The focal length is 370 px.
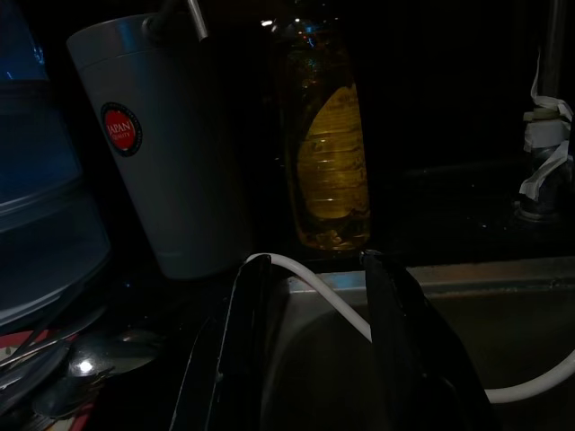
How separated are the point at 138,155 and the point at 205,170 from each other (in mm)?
58

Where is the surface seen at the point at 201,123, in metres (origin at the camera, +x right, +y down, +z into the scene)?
(-0.076, -0.077, 0.323)

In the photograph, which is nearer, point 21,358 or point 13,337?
point 21,358

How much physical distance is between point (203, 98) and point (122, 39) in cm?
7.5

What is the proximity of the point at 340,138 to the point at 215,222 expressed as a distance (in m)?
0.145

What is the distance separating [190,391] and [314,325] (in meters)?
0.278

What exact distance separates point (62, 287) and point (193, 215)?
0.510 feet

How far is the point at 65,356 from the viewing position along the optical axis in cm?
23.1

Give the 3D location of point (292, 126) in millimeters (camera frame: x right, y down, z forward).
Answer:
(5, -83, 361)

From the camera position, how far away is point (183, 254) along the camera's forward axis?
352mm

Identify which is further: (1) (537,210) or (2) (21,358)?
(1) (537,210)

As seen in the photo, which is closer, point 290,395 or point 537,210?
point 290,395

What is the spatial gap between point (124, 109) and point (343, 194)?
0.215 meters

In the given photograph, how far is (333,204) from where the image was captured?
14.66 inches

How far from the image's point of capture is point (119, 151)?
0.324 m

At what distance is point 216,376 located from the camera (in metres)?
0.061

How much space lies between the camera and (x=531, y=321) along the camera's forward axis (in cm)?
30.6

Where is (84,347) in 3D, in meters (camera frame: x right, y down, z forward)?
(-0.134, 0.091, 0.237)

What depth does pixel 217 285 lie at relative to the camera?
362mm

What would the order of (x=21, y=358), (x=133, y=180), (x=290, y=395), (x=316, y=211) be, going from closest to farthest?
(x=21, y=358), (x=290, y=395), (x=133, y=180), (x=316, y=211)

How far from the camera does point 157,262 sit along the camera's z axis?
381 mm

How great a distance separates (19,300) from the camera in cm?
34.3

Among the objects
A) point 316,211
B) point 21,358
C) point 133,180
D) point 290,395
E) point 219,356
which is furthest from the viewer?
point 316,211
